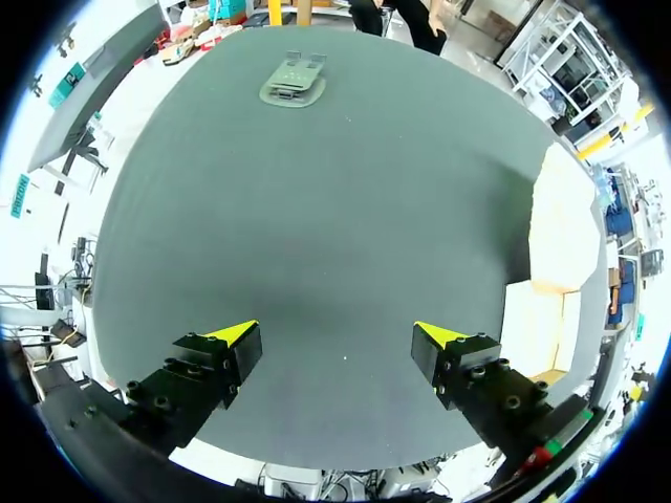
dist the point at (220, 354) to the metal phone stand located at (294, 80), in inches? 11.4
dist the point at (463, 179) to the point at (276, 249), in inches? 9.1
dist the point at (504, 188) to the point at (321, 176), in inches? 10.0
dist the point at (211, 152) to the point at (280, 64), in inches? 7.2
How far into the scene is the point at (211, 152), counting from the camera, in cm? 20.7
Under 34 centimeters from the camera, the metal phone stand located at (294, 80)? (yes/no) yes
